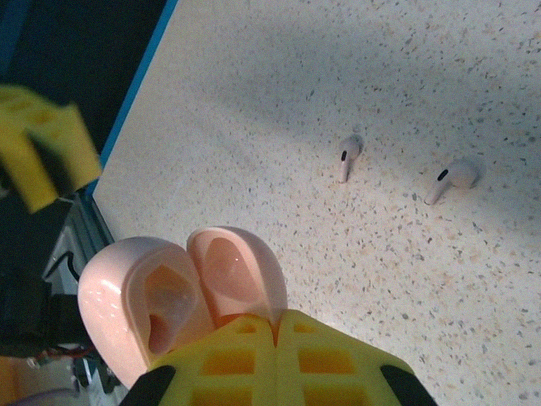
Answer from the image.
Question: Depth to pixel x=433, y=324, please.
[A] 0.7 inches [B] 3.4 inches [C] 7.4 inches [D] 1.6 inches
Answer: C

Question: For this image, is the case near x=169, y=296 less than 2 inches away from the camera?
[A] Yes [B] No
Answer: B

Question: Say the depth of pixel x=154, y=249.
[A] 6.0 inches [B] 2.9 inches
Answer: B

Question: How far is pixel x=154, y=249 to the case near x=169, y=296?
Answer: 0.5 inches

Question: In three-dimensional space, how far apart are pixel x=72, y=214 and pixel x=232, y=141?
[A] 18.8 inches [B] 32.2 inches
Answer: A

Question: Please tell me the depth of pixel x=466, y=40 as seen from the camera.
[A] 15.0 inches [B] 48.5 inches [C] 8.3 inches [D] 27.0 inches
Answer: C

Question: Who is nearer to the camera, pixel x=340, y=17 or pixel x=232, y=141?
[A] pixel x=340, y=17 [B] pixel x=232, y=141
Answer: A

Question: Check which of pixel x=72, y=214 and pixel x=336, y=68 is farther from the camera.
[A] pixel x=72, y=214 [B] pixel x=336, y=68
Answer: A

